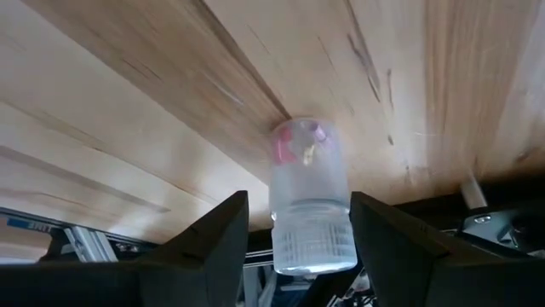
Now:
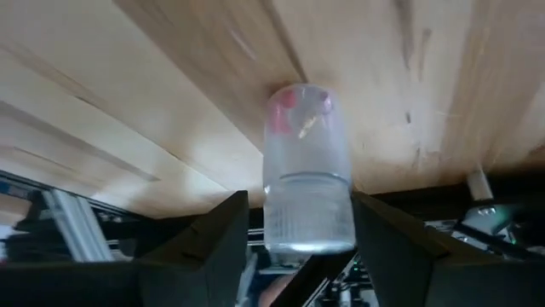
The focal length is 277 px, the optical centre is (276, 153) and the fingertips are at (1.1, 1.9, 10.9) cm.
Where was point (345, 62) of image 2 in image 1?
[324, 99]
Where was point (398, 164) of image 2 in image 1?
[391, 181]
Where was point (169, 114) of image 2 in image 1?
[172, 154]
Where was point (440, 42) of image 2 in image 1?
[402, 77]
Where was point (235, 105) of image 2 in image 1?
[232, 143]
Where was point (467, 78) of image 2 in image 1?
[435, 104]
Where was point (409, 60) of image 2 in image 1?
[378, 94]
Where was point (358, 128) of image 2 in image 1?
[347, 153]
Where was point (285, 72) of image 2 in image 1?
[270, 113]
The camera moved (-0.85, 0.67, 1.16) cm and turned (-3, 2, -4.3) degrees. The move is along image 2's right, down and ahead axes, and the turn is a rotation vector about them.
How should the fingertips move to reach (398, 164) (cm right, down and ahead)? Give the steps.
In image 1: (391, 181)
Lens distortion: small
Without the rotation = (391, 181) rotated by (3, -2, 4.3) degrees = (377, 174)
Parallax in x = 377 - 398 = -21 px
Pixels from centre = 377 - 276 = 101 px
Depth = (focal length × move right - pixels from centre × move ahead) / parallax = (277 × (-0.85) - 101 × 1.16) / (-21) = (-235.45 - 117.16) / (-21) = -352.61 / (-21) = 16.8 cm
Right of the camera = (x - centre x) × depth / focal length = (398 - 276) × 16.8 / 277 = 7.4 cm
Down from the camera = (y - centre y) × depth / focal length = (164 - 153) × 16.8 / 277 = 0.7 cm
From the fingertips = (right, down, depth) - fingertips = (7.4, 0.7, 16.8) - (1.1, 1.9, 10.9) = (6.3, -1.2, 5.9) cm
Between the fingers? no
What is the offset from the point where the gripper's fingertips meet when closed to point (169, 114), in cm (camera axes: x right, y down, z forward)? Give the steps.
In image 1: (172, 154)
Lens distortion: small
Without the rotation = (172, 154) rotated by (3, -2, 4.3) degrees = (161, 131)
Parallax in y = 131 - 114 = 17 px
Pixels from centre = 131 - 153 = -22 px
Depth = (focal length × move down - pixels from centre × move ahead) / parallax = (277 × 0.67 - (-22) × 1.16) / 17 = (185.59 - (-25.52)) / 17 = 211.11 / 17 = 12.4 cm
Right of the camera = (x - centre x) × depth / focal length = (169 - 276) × 12.4 / 277 = -4.8 cm
Down from the camera = (y - centre y) × depth / focal length = (114 - 153) × 12.4 / 277 = -1.7 cm
From the fingertips = (right, down, depth) - fingertips = (-4.8, -1.7, 12.4) - (1.1, 1.9, 10.9) = (-5.9, -3.6, 1.5) cm
Between the fingers? no
